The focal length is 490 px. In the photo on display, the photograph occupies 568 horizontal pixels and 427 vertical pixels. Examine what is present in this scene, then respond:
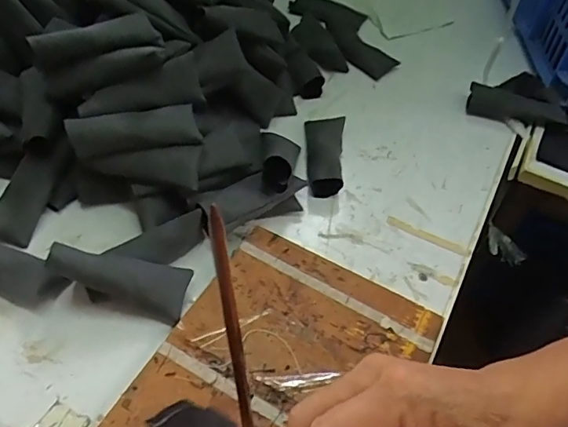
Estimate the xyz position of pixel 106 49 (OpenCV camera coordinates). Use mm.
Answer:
(-152, -140, 417)

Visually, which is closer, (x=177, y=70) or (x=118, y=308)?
(x=118, y=308)

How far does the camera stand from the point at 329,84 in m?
0.572

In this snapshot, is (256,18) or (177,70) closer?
(177,70)

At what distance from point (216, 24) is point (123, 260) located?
236 mm

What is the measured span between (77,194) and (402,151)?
0.324m

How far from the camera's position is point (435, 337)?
1.243 ft

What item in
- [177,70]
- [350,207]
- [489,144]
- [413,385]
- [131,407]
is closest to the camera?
[413,385]

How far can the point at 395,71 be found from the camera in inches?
23.44

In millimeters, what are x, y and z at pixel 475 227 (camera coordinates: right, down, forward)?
(179, 13, 458)

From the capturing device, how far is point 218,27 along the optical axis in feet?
1.513

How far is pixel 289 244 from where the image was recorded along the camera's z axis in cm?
42.5

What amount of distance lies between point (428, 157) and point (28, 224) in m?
0.388

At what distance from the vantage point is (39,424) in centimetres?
33.3

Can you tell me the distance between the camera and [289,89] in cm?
53.5

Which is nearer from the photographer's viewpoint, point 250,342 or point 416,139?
point 250,342

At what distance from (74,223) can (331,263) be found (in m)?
0.233

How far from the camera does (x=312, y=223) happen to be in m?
0.459

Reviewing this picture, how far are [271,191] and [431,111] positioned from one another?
0.771 feet

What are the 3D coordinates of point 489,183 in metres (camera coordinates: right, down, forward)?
(0.209, -0.031, 0.496)

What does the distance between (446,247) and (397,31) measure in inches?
22.70

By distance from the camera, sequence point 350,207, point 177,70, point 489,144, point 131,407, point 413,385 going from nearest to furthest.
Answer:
point 413,385 → point 131,407 → point 177,70 → point 350,207 → point 489,144

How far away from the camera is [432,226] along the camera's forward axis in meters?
0.457
